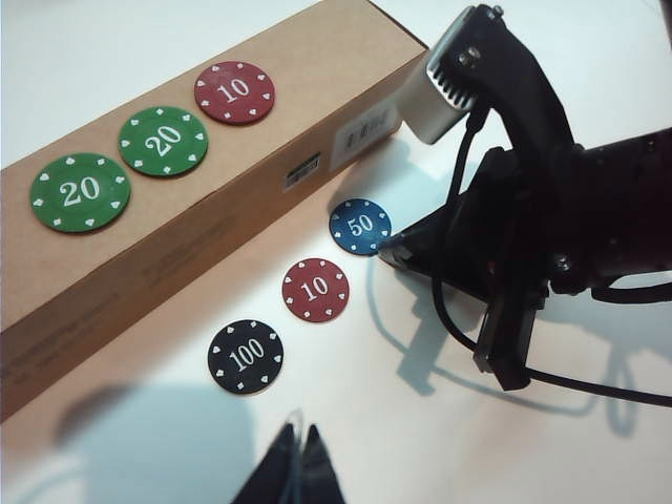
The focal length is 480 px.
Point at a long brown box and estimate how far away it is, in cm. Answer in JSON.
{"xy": [159, 209], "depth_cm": 20.5}
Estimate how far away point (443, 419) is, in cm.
25.3
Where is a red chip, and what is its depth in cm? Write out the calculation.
Position in the image: (315, 289)
Edges: (281, 290), (349, 290)
Span in pixels = 349 - 281 = 68 px
Actual span ≈ 3.8 cm
Depth = focal length · actual span / span in pixels = 480 · 3.8 / 68 = 26.8 cm
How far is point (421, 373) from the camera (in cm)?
26.2
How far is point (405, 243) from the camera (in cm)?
25.9
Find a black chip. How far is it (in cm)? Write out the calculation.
Position in the image: (247, 356)
Edges: (245, 319), (245, 394)
Span in pixels = 394 - 319 = 75 px
Actual span ≈ 3.8 cm
Depth = focal length · actual span / span in pixels = 480 · 3.8 / 75 = 24.3 cm
